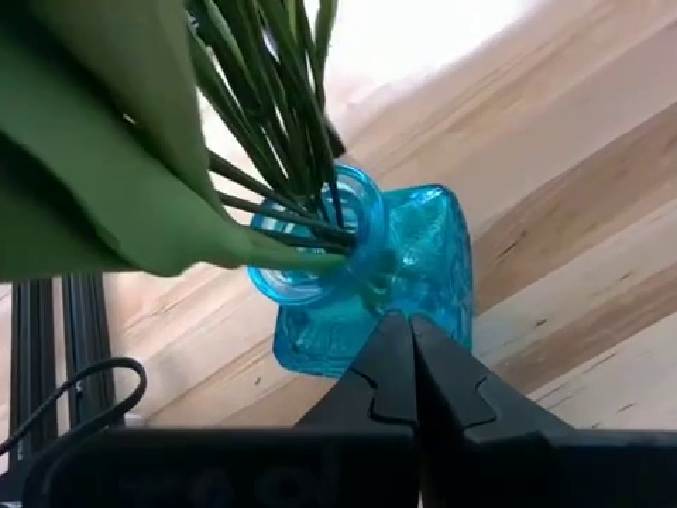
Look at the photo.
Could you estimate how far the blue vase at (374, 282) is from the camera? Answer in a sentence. The camera depth at the blue vase at (374, 282) is 5.7 inches.
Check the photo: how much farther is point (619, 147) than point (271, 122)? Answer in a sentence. The front-to-back separation from point (271, 122) back to point (619, 147) is 4.5 inches.
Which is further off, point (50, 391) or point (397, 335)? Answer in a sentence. Of point (50, 391) and point (397, 335), the one with the larger depth is point (50, 391).
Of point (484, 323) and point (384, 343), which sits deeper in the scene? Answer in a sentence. Checking point (484, 323) against point (384, 343), the farther from the camera turns out to be point (484, 323).
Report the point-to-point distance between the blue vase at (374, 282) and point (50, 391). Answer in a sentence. The real-world distance between the blue vase at (374, 282) and point (50, 391) is approximately 11.4 inches.
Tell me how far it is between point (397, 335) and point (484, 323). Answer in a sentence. The straight-line distance between point (397, 335) and point (484, 323) is 5.8 inches.
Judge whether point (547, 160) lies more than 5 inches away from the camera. yes
